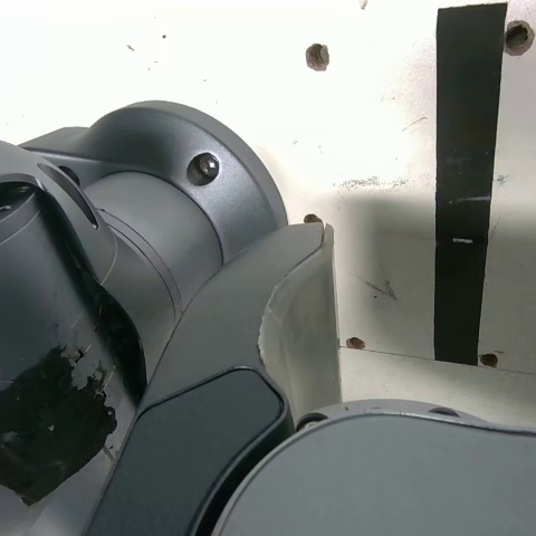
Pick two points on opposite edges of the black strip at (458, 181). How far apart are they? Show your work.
Actual size: about 2.0 cm
Edge pixels: (436, 180), (492, 184)
Apparent size = sqrt((492 - 436)^2 + (184 - 180)^2) = 56 px
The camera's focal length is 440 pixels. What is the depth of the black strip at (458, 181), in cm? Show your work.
Depth = focal length * actual size / apparent size = 440 * 2.0 / 56 = 15.7 cm
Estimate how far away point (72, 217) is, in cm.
11.3
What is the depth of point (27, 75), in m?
0.191
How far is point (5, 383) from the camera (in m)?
0.102
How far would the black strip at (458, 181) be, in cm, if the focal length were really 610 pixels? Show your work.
Depth = focal length * actual size / apparent size = 610 * 2.0 / 56 = 21.8 cm
